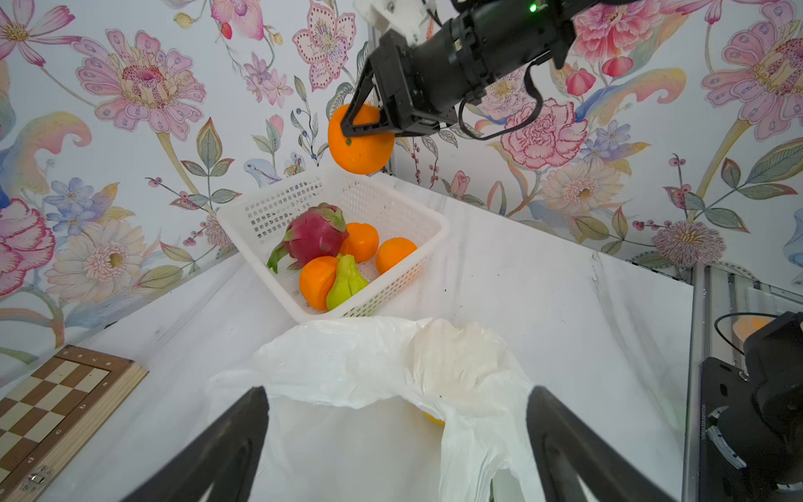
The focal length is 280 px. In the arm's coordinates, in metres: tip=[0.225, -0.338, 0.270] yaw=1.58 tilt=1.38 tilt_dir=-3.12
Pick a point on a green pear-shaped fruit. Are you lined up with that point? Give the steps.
Green pear-shaped fruit: at (345, 283)
Going straight down, the gripper lands: below the picture
Offset right in the picture ≈ -0.081 m
Offset up in the picture ≈ 0.245 m
Picture right, in the arm's axes = (cos(yaw), sin(yaw)) = (cos(1.58), sin(1.58)) = (-0.009, 1.000)
Picture up, in the arm's axes = (-sin(yaw), cos(yaw)) = (-1.000, -0.009)
Move = offset right × picture right + offset up × picture up = -0.081 × (-0.009, 1.000) + 0.245 × (-1.000, -0.009) = (-0.244, -0.083) m
Target = tip + move = (0.225, -0.338) + (-0.244, -0.083) = (-0.019, -0.421) m
Length of the move = √((-0.244)² + (-0.083)²) = 0.258 m
Lined up (within 0.02 m)? 0.258 ≥ 0.02, so no
